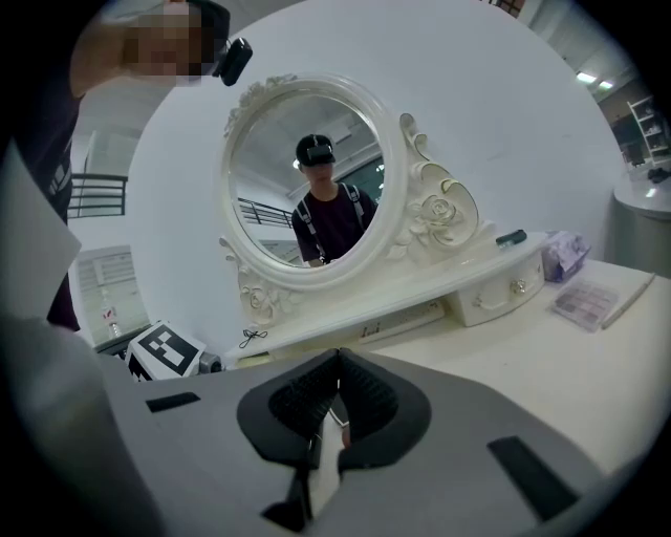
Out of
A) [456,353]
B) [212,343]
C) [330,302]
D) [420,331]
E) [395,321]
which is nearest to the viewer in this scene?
[456,353]

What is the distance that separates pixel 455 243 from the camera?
0.922 ft

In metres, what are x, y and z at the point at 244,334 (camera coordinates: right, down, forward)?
(-0.282, 0.186, 0.412)

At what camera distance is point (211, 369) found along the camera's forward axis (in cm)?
12.6

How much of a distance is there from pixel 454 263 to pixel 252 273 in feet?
1.64

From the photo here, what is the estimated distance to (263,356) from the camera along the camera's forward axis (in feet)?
1.08

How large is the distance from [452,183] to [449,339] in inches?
11.72

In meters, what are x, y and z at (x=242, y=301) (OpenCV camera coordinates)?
(-0.309, 0.096, 0.455)

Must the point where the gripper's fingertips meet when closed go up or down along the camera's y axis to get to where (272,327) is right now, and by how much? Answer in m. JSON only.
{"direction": "down", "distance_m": 0.116}

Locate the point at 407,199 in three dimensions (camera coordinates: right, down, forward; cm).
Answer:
(13.7, -14.5, 29.2)

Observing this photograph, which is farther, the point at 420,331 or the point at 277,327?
the point at 277,327

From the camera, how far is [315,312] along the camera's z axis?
400mm

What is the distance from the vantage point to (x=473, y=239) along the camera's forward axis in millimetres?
265

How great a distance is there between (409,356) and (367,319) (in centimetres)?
9.2

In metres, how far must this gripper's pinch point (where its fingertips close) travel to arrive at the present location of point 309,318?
0.31

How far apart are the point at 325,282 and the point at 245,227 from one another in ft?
1.05

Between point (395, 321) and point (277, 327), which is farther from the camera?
point (277, 327)

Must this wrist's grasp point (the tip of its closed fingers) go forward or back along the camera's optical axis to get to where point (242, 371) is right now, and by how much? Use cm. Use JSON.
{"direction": "back", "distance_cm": 4.3}

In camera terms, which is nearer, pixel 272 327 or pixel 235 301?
pixel 272 327

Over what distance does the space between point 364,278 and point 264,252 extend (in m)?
0.29

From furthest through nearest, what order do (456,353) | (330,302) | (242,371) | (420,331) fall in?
(330,302), (420,331), (456,353), (242,371)

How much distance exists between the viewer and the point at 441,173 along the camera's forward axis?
0.867ft

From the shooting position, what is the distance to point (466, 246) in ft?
0.90

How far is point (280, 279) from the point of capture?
39.3cm

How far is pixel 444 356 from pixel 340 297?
247 millimetres

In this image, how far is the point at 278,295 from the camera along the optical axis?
42.2 cm

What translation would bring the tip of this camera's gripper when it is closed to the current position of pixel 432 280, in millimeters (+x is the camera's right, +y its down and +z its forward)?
(162, -38, 137)
